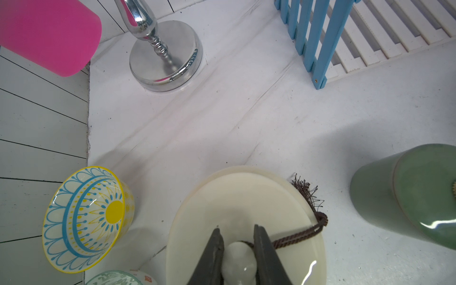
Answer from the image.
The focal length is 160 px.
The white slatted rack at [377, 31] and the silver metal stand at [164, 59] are 36.3 centimetres apart.
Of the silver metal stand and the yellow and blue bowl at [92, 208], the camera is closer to the yellow and blue bowl.
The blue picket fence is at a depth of 28.1 centimetres.
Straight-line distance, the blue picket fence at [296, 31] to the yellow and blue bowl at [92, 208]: 43.8 centimetres.
